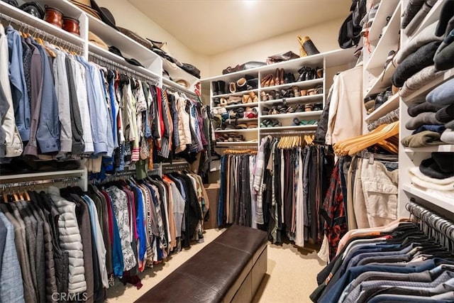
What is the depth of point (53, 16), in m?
1.337
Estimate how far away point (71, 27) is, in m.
1.432
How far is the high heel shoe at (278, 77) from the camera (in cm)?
260.9
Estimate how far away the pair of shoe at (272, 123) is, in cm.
270.7
